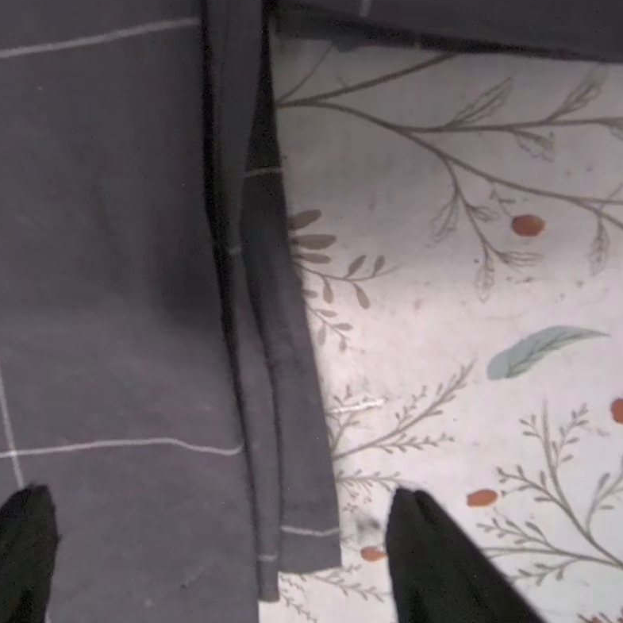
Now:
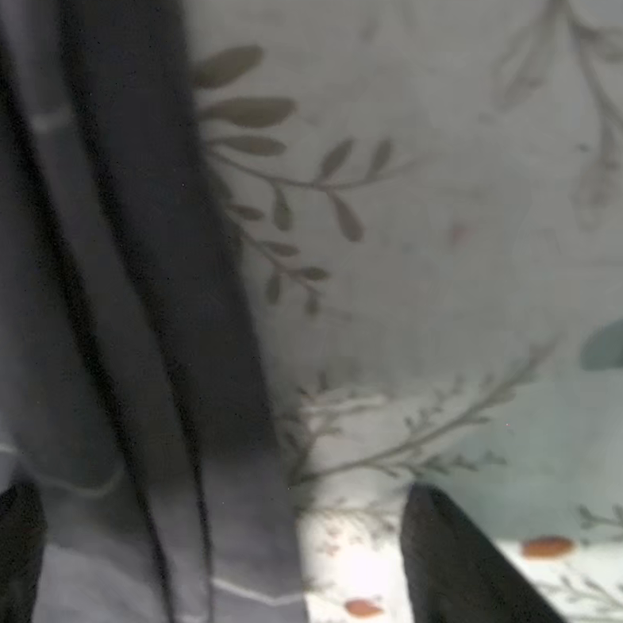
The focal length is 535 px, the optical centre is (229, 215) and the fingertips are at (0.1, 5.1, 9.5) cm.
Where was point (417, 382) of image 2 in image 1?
[401, 390]
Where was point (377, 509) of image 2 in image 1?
[380, 477]
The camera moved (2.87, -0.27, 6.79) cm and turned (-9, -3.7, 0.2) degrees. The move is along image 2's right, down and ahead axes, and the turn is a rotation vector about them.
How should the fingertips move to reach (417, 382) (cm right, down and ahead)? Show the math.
Same point in image 1: (401, 390)
Lens distortion: small, but non-square pixels can throw off triangulation
Depth ≈ 8.6 cm
Right of the camera ≈ 3.0 cm
Down from the camera ≈ 2.5 cm
From the fingertips = (right, down, depth) − fingertips = (3.0, 2.5, 8.6) − (0.1, 5.1, 9.5) = (2.9, -2.6, -0.9) cm
Would closing now pinch that exact spot? no
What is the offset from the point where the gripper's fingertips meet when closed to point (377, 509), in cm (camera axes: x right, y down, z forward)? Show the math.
Same point in image 1: (380, 477)
Lens distortion: small
Corrected for the turn = (380, 477) rotated by (9, 3.7, -0.2) degrees = (408, 383)
Shift in y = 383 − 509 = -126 px
Pixels from centre = 383 − 215 = 168 px
Depth = (focal length × move down − pixels from centre × move ahead) ÷ shift = (535 × (-0.27) − 168 × 6.79) ÷ (-126) = (-144.45 − 1140.72) ÷ (-126) = -1285.17 ÷ (-126) = 10.2 cm
Right of the camera ≈ 2.8 cm
Down from the camera ≈ 5.3 cm
From the fingertips = (right, down, depth) − fingertips = (2.8, 5.3, 10.2) − (0.1, 5.1, 9.5) = (2.7, 0.2, 0.7) cm
Would closing now pinch that exact spot? maybe
